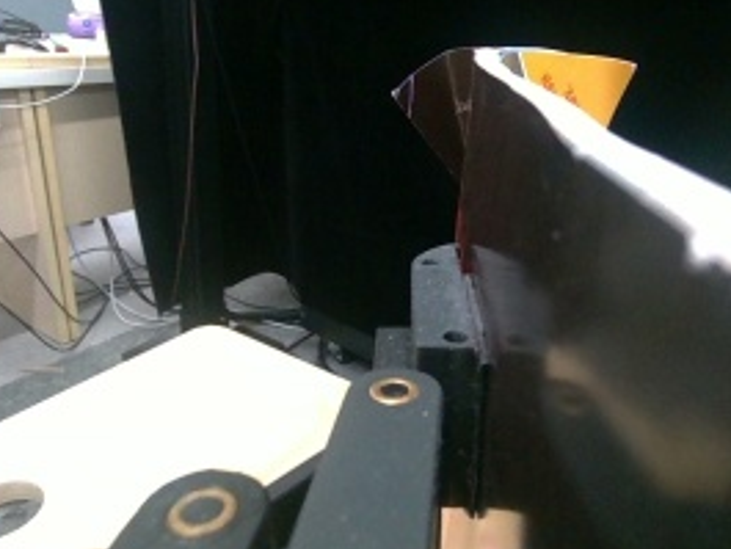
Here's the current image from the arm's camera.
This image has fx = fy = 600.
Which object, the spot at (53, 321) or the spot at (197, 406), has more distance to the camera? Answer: spot at (53, 321)
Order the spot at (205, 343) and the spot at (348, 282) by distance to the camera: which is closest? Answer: spot at (205, 343)
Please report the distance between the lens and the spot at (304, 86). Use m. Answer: 1.44
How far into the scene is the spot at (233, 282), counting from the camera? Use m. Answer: 1.65
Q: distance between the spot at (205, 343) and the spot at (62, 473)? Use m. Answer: 0.19
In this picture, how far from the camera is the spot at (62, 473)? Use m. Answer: 0.43
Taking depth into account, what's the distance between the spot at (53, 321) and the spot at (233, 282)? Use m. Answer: 0.49
